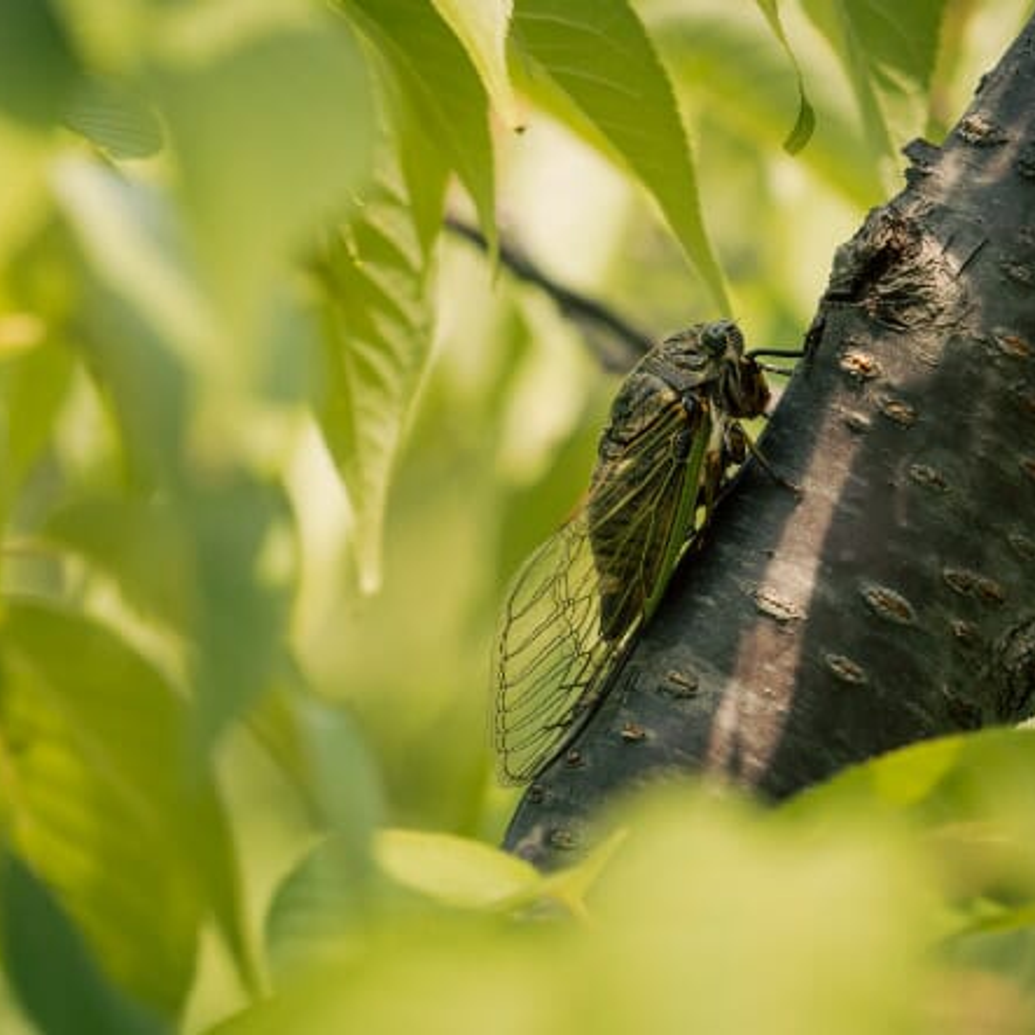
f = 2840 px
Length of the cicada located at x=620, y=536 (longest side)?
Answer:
4.9 centimeters
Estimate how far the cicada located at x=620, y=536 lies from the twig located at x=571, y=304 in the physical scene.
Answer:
13.0 centimeters
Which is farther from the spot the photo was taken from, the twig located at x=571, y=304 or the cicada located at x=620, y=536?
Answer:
the twig
